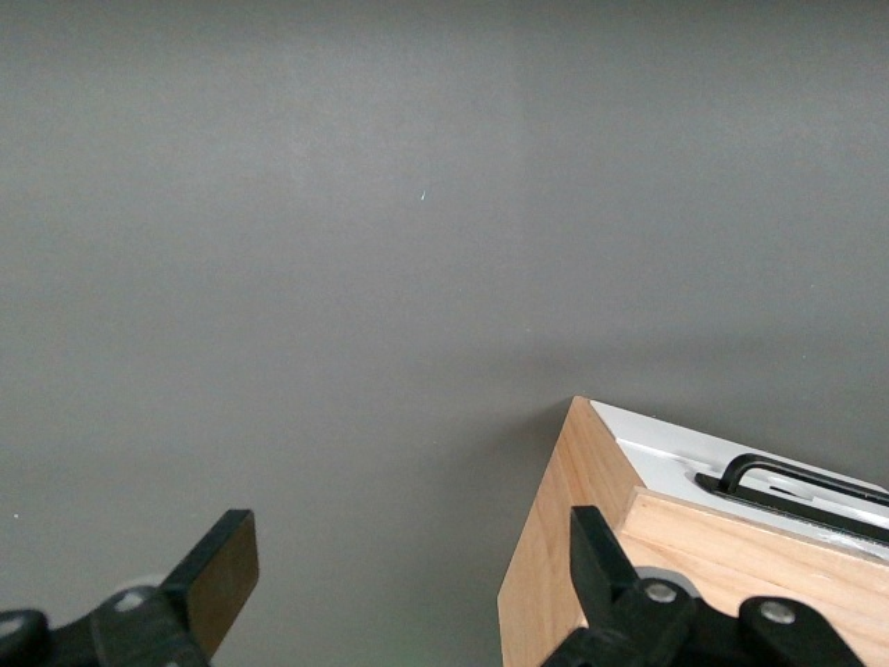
> How far is the fingertip position from the handle at (742,464) (cm)?
approx. 32.9 cm
